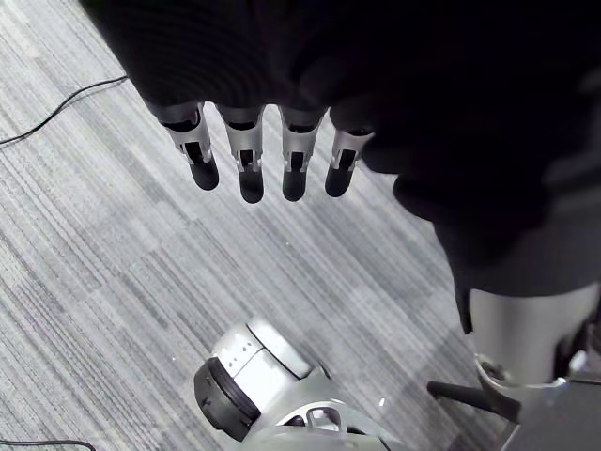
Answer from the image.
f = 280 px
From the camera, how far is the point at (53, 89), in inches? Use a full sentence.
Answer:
The distance from the camera to the point at (53, 89) is 24.5 in.
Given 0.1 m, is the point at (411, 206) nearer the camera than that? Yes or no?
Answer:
Yes.
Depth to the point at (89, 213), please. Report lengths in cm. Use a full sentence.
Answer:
In this image, the depth of the point at (89, 213) is roughly 58.9 cm.
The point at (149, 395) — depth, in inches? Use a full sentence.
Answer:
Looking through the camera, the point at (149, 395) is about 20.8 in away.
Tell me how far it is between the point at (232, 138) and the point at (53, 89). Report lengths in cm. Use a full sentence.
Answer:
The Euclidean distance from the point at (232, 138) to the point at (53, 89) measures 77.5 cm.
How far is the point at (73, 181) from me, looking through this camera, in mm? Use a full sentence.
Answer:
From where the picture was taken, the point at (73, 181) is about 598 mm away.
